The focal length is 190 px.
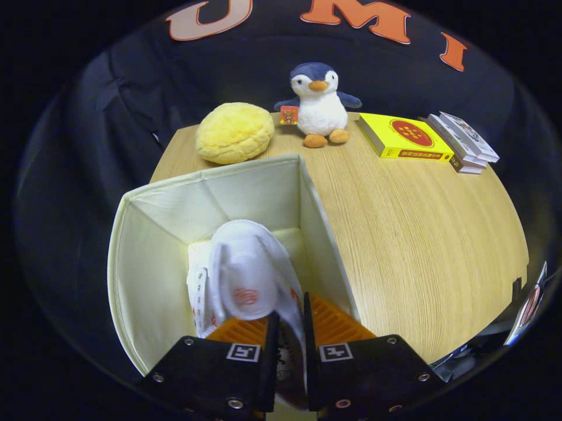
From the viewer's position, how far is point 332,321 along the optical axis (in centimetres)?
9.3

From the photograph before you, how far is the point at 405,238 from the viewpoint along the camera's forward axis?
285mm

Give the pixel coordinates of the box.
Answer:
[156,234]

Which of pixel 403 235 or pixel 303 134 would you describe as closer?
pixel 403 235

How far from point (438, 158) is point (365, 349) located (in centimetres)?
55.3

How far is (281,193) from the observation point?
21.0 cm

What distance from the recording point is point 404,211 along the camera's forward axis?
1.022ft

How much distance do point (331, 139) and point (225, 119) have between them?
0.23 m

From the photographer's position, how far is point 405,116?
20.43 inches

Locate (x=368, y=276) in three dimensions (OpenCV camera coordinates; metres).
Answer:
(0.134, 0.116, 0.259)

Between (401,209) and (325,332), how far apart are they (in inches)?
12.59

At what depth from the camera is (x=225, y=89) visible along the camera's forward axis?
517 mm

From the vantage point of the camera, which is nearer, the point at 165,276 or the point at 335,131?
the point at 165,276

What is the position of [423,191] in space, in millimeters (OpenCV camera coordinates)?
(306, -51, 332)

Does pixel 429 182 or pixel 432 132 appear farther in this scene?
pixel 432 132

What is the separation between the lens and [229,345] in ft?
0.21

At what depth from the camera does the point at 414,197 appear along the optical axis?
326 mm

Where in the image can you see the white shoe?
[247, 275]

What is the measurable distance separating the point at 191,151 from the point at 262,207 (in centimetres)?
34.2
